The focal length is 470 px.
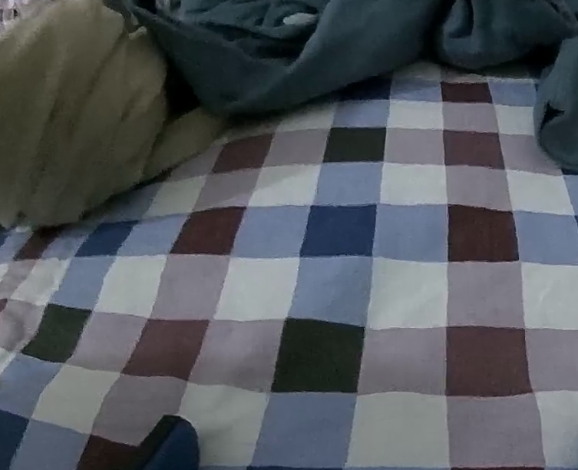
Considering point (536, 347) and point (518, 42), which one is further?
point (518, 42)

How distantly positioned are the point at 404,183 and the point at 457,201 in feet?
0.072

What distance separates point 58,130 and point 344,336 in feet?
0.452

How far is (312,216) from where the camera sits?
0.560ft

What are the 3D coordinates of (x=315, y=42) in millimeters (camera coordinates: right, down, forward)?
(9, -89, 206)

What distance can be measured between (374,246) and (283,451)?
7.4 cm

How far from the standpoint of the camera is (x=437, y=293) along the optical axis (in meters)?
0.138

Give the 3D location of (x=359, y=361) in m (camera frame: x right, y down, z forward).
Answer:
(0.019, 0.035, 0.127)

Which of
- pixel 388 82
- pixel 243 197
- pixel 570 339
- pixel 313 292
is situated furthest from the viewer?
pixel 388 82

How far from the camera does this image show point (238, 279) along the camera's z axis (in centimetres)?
15.7

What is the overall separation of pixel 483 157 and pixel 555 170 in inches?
1.20

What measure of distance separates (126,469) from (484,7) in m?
0.231

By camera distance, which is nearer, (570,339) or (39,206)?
(570,339)

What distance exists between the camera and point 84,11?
0.565ft

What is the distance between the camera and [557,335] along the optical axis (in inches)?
4.67

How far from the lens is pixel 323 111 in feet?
0.716

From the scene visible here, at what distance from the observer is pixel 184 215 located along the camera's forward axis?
18.8 cm

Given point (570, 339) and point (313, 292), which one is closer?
point (570, 339)

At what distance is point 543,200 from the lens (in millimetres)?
157

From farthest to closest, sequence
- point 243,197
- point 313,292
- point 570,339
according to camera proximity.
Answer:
point 243,197
point 313,292
point 570,339

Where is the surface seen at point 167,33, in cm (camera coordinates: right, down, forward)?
(-5.9, -9.2, 20.0)

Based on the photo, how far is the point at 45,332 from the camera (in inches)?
6.19

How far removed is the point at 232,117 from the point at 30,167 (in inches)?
3.98
